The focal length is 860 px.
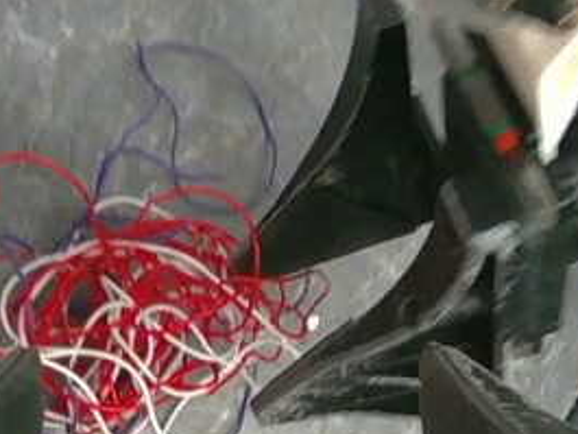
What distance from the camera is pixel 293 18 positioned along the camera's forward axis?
1.498 ft

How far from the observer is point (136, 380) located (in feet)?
1.098

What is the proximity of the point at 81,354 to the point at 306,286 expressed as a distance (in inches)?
5.09

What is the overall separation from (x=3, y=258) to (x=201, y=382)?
9.9 centimetres

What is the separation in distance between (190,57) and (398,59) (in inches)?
6.95

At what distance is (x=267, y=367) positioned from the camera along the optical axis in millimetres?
398

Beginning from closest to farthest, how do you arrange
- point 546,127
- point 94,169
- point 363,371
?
point 546,127 < point 363,371 < point 94,169

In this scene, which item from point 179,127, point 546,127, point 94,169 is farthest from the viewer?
point 179,127

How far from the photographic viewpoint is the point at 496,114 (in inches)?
8.89

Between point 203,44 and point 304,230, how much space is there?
0.154 m

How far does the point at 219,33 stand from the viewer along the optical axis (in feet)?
1.415

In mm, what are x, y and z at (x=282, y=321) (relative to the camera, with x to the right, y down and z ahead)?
(-4, 50, 406)

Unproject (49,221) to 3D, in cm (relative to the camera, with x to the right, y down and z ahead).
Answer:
(-10.4, 0.2, 36.5)

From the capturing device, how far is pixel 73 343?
0.333m

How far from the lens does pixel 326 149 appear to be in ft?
0.939

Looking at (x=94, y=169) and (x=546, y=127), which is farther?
(x=94, y=169)

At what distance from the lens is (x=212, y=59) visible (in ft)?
1.397

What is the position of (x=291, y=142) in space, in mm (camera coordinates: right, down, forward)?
(1, -37, 437)

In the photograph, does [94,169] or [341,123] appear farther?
[94,169]

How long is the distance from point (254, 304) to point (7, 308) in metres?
0.104

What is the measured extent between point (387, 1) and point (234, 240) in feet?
0.506

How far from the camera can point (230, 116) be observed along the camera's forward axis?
1.386 feet

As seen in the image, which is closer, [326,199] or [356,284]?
[326,199]
